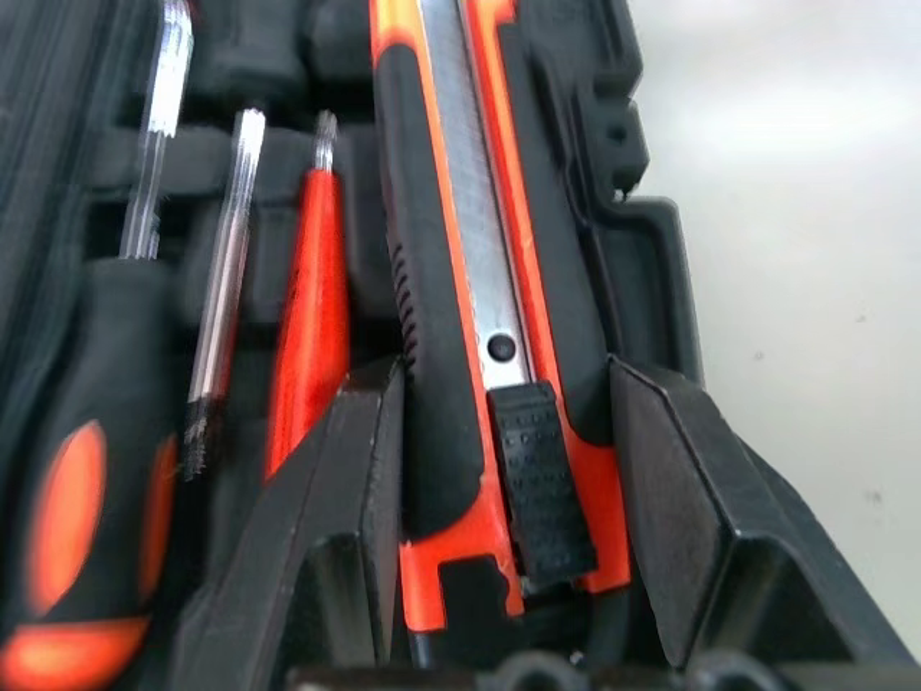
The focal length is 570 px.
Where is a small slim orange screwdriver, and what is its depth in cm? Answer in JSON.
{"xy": [311, 360], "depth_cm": 10.0}
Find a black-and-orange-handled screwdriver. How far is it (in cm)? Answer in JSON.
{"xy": [94, 510], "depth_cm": 8.8}
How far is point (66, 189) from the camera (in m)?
0.12
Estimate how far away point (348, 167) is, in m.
0.12
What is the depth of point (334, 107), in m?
0.14
